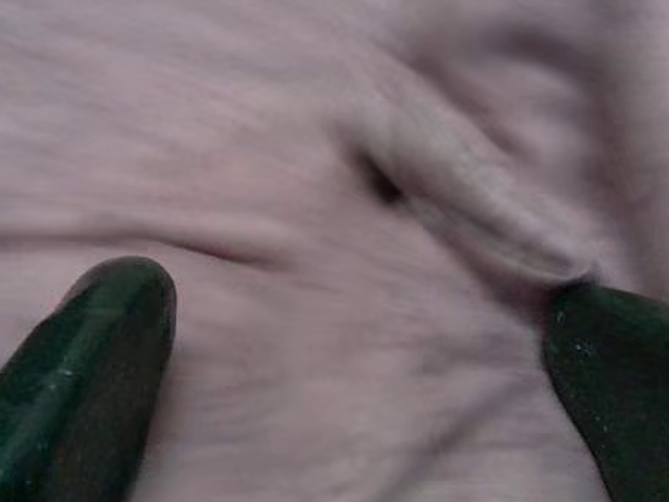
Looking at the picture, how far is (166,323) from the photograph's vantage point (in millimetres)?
91

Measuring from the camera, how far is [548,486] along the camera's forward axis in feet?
0.280

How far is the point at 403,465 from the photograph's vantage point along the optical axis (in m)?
0.085

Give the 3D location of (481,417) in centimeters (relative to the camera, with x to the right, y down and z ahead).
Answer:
(2.3, 2.6, 9.3)

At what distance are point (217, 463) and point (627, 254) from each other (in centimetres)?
8.0

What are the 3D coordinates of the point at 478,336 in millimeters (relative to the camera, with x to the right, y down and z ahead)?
(24, 14, 101)

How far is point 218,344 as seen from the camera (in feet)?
0.324

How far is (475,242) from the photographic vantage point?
0.341 ft

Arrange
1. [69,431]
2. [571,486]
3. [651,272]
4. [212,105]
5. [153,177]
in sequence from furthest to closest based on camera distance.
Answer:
1. [212,105]
2. [153,177]
3. [651,272]
4. [571,486]
5. [69,431]

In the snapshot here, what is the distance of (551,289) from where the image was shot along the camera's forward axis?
98 millimetres

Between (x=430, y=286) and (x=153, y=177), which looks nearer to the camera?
(x=430, y=286)

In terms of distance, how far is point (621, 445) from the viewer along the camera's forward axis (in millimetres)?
81

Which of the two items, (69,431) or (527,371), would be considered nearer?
(69,431)

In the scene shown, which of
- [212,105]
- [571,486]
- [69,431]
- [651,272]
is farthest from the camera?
[212,105]

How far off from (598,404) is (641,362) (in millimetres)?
12

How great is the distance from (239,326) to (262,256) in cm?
1.8

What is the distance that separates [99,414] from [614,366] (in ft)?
0.220

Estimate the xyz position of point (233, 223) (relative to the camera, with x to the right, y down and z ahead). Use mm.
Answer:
(-20, -5, 122)

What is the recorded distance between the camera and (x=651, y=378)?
0.246ft

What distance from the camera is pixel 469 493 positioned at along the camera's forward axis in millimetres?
85

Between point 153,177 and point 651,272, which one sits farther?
point 153,177

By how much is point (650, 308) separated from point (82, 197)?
0.112m

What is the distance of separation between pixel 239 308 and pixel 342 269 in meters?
0.019
